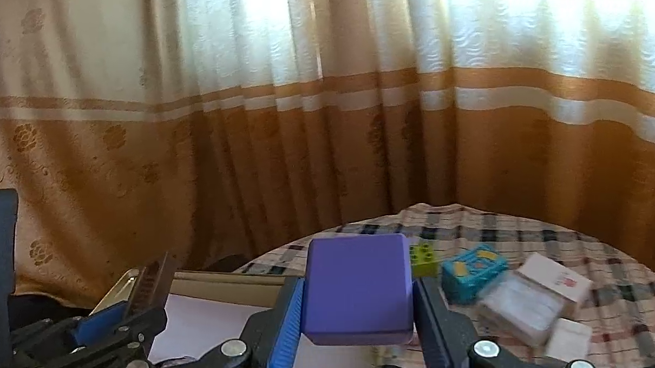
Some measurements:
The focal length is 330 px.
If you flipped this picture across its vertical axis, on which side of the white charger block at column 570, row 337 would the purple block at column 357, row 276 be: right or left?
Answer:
right
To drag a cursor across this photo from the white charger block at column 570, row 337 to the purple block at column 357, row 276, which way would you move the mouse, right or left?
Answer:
left
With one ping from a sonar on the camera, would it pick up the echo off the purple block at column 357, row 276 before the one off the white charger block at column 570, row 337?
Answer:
yes
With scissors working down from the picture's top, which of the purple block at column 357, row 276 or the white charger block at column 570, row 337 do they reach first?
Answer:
the purple block
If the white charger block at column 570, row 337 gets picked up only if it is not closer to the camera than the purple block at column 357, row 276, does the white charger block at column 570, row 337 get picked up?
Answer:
yes
